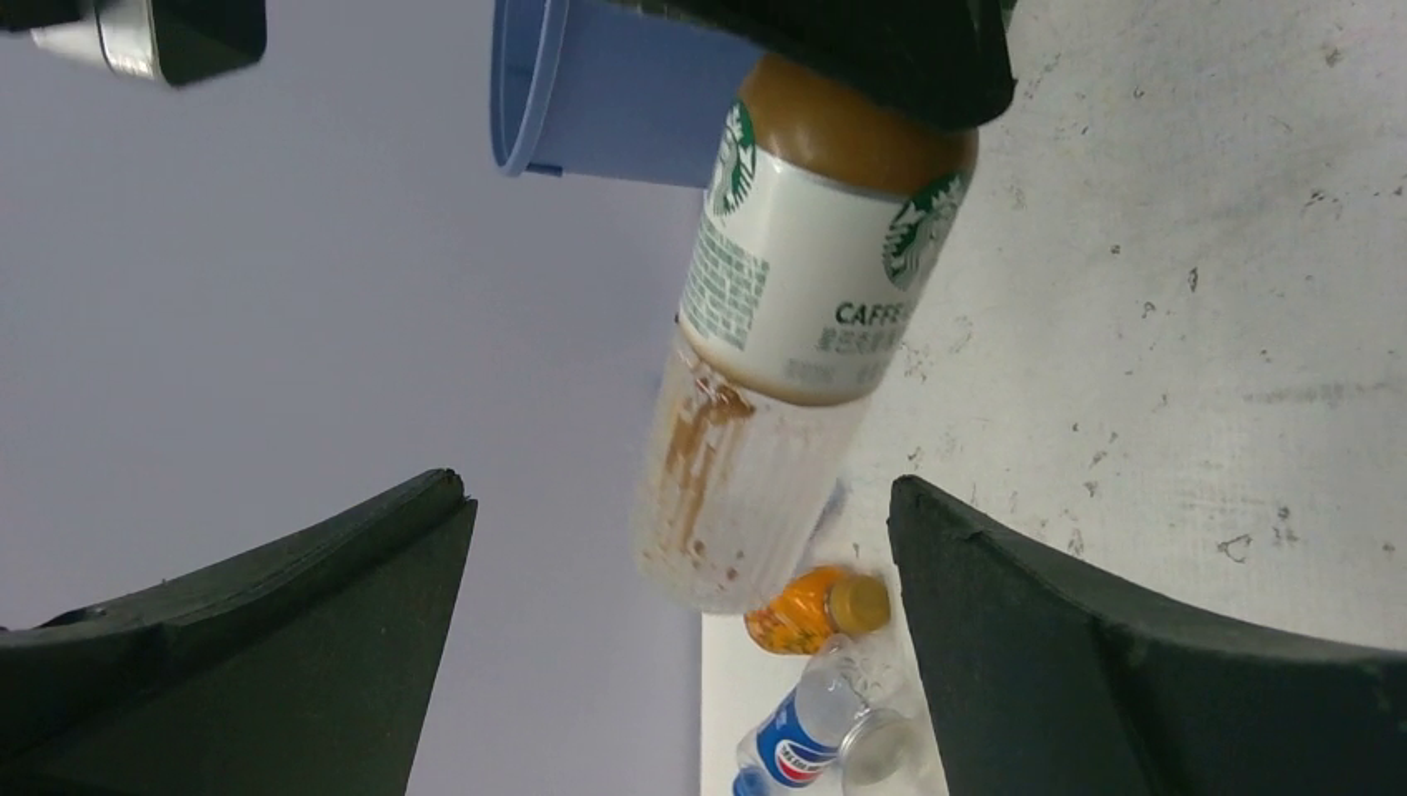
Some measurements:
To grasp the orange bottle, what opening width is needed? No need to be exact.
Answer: approx. 45 mm
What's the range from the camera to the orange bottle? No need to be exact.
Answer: approx. 509 mm
